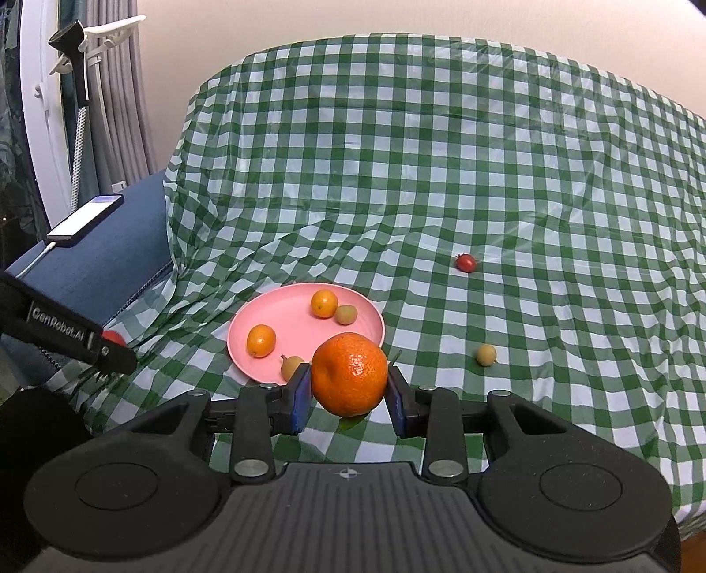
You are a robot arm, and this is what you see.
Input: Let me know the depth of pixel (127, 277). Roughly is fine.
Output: 431 millimeters
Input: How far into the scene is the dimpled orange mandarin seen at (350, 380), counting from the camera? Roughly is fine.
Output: 124 millimeters
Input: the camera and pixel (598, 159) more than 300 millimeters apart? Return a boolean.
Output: True
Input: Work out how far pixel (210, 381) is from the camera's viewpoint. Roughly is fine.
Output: 364 millimeters
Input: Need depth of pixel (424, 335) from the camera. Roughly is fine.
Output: 427 millimeters
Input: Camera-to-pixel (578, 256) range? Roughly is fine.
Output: 508 millimeters
